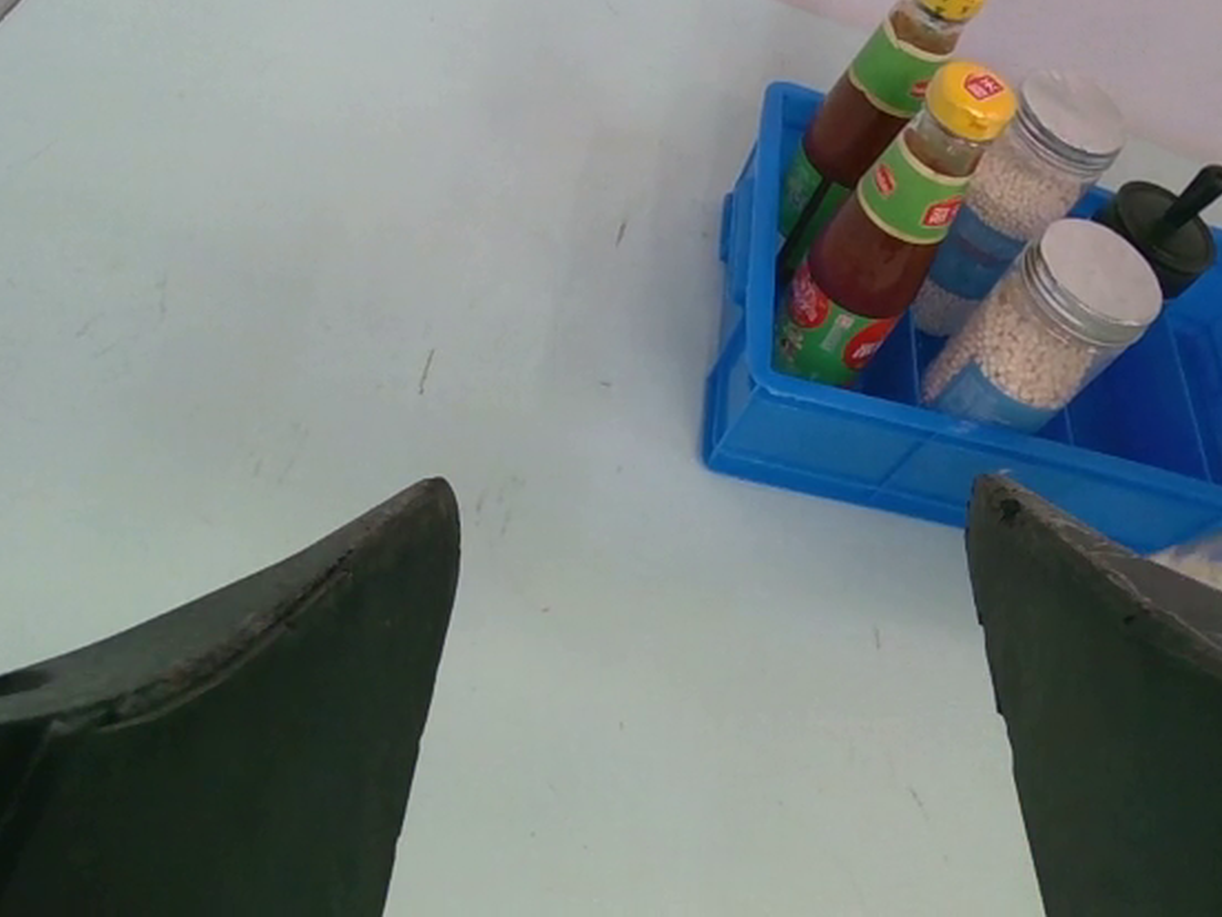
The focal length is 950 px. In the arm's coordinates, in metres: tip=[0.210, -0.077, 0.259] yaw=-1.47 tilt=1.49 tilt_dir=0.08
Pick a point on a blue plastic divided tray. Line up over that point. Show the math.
Blue plastic divided tray: pixel (817, 439)
Going straight down, the gripper lands at: (490, 810)
Error right in the image: about 0.117 m
Error up in the image: about 0.153 m
Image right, in the arm's axes = (cos(yaw), sin(yaw)) = (cos(-1.47), sin(-1.47)) = (0.101, -0.995)
Image up, in the arm's axes = (-sin(yaw), cos(yaw)) = (0.995, 0.101)
Move = error right * image right + error up * image up = 0.117 * (0.101, -0.995) + 0.153 * (0.995, 0.101) = (0.164, -0.101) m
Target = tip + move = (0.210, -0.077) + (0.164, -0.101) = (0.374, -0.178) m
Length of the move = sqrt(0.164^2 + (-0.101)^2) = 0.193 m
Lined up to begin with (within 0.02 m)? 0.193 >= 0.02, so no
